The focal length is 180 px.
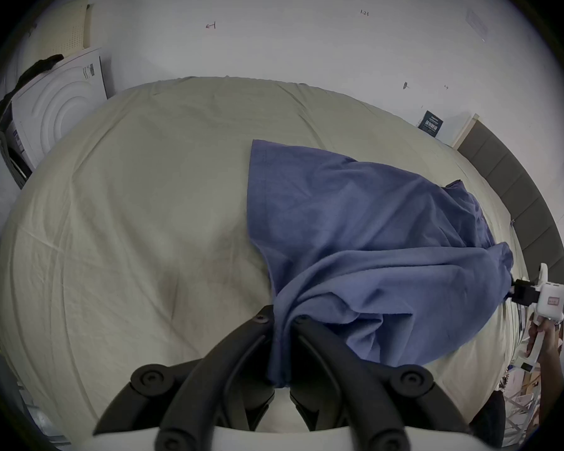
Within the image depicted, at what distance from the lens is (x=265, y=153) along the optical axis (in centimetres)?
23.3

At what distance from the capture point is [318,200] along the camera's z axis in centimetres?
18.8

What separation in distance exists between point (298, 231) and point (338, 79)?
889 mm

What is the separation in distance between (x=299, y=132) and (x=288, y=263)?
25.2cm

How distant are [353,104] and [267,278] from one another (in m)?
0.71

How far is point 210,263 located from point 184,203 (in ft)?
0.25

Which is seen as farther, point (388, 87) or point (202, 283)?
point (388, 87)

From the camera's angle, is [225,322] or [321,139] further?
[321,139]

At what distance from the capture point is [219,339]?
112 millimetres

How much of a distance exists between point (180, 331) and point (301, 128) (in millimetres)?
353

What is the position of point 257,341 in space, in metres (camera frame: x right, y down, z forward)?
(-0.011, 0.051, 0.068)

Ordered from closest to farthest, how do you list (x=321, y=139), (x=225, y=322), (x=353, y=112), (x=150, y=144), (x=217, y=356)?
(x=217, y=356), (x=225, y=322), (x=150, y=144), (x=321, y=139), (x=353, y=112)

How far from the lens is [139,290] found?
4.58 inches

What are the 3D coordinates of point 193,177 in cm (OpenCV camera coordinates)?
(-10.6, -5.8, 19.4)

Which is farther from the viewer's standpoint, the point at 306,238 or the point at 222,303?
the point at 306,238

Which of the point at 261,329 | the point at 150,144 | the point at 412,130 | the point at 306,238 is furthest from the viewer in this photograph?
the point at 412,130

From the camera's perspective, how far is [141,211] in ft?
0.52

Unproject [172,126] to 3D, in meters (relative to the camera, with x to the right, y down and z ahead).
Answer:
(-0.200, -0.184, 0.256)

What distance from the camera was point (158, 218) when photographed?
0.16 metres

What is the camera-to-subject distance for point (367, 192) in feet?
0.65

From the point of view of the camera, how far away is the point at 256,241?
160 millimetres

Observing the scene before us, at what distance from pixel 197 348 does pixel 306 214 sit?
15.7cm

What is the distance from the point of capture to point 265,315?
92 mm
